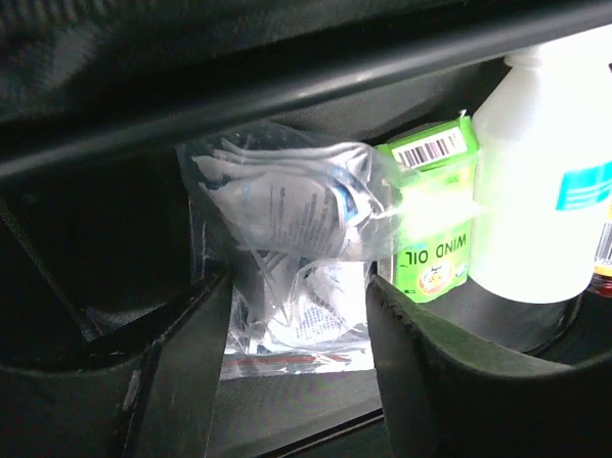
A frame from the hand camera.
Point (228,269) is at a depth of 136 millimeters.
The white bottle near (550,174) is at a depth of 117 millimeters.
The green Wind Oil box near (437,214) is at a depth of 131 millimeters.
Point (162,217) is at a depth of 132 millimeters.
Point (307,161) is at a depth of 106 millimeters.
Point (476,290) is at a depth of 200 millimeters.
